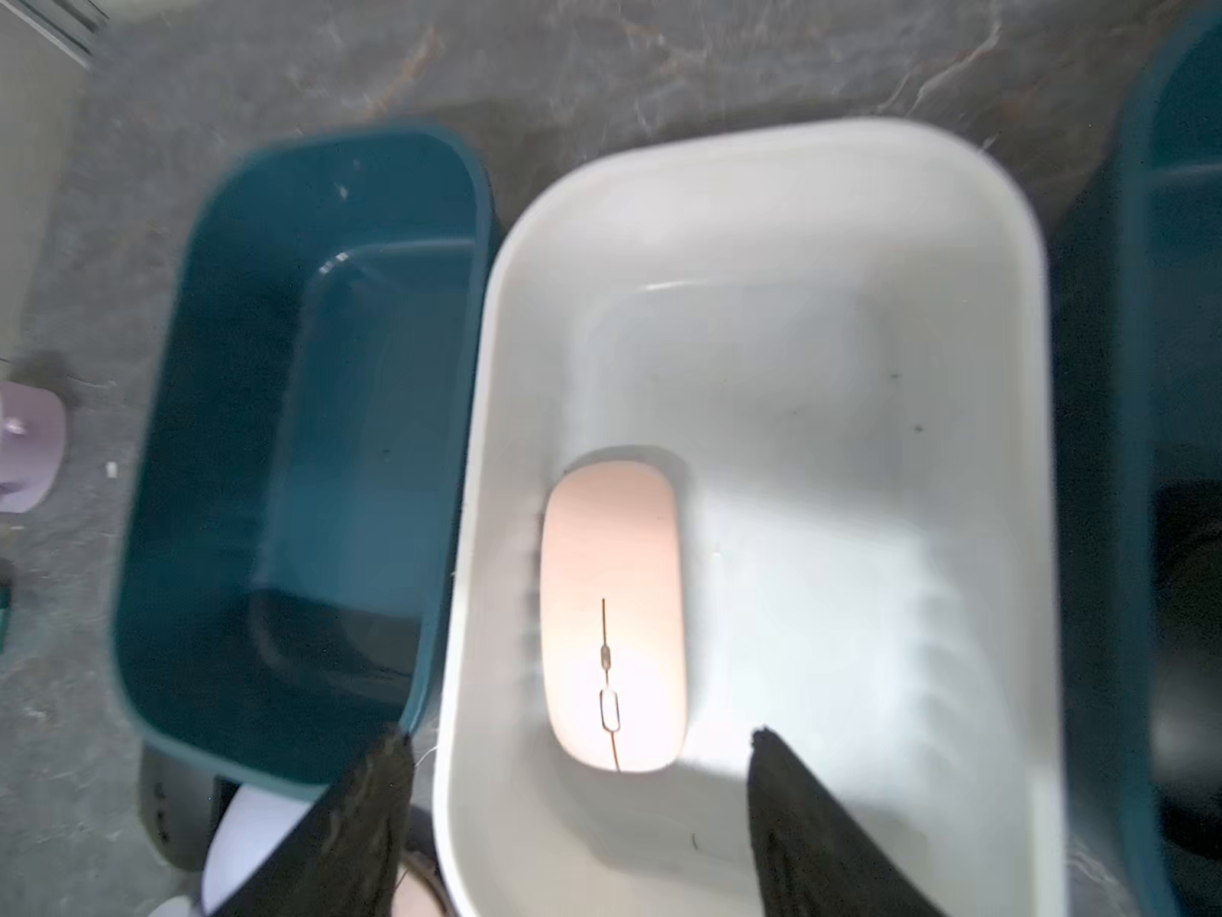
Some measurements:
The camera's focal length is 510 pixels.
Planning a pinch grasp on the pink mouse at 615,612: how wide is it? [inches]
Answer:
Something like 2.1 in.
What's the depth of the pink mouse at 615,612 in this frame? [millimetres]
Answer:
Approximately 184 mm.
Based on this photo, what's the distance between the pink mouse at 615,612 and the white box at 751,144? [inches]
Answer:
Close to 5.8 in.
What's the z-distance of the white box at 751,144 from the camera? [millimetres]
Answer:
Maybe 152 mm.
